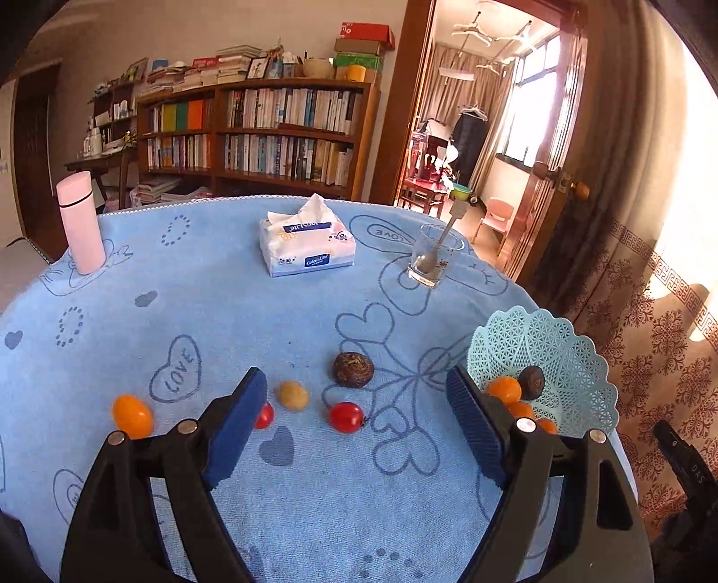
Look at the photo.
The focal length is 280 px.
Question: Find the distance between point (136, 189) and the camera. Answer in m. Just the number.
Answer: 1.426

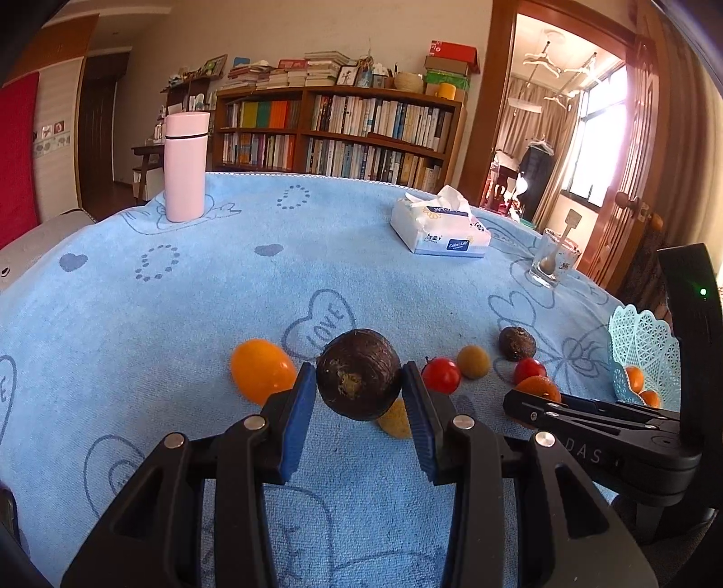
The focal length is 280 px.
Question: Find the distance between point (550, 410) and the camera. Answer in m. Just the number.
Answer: 0.118

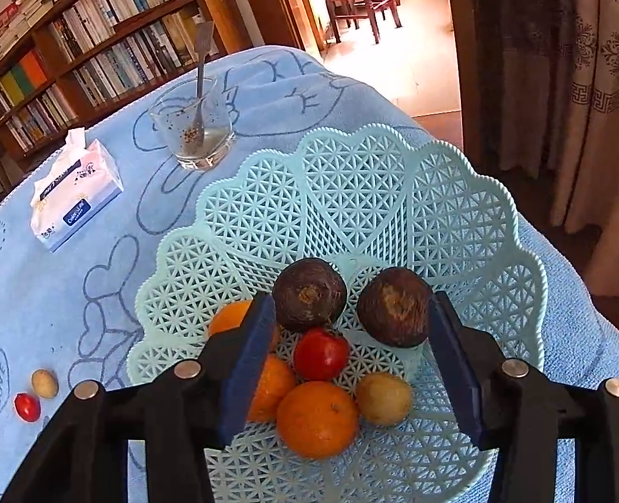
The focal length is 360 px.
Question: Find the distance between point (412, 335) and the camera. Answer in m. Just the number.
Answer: 0.164

